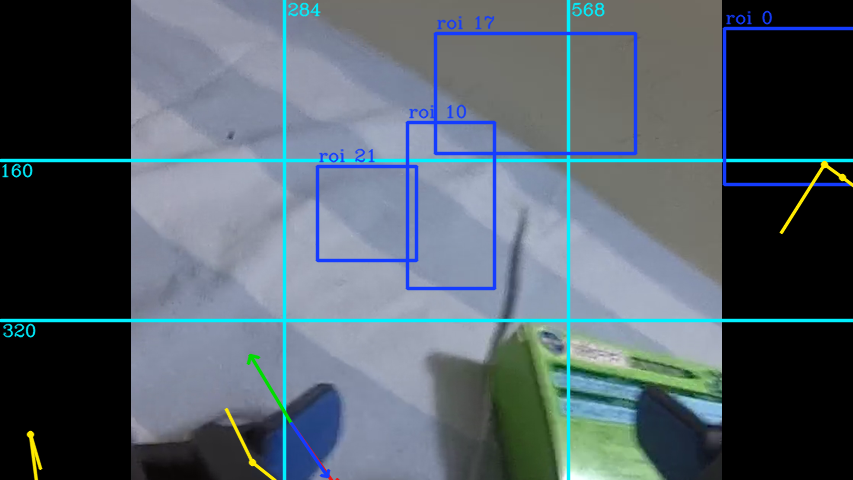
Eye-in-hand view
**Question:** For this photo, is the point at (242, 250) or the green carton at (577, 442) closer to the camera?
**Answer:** That would be the green carton at (577, 442).

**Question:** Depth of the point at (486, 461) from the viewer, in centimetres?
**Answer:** Estimated at 17.3 cm.

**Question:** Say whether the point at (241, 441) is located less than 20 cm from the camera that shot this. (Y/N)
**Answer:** Y

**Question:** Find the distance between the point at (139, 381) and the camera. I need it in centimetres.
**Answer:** The camera is 14.3 cm from the point at (139, 381).

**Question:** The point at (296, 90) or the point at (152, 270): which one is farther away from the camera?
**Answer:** The point at (296, 90) is further away.

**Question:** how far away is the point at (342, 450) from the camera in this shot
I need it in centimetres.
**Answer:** Estimated at 15.6 cm.

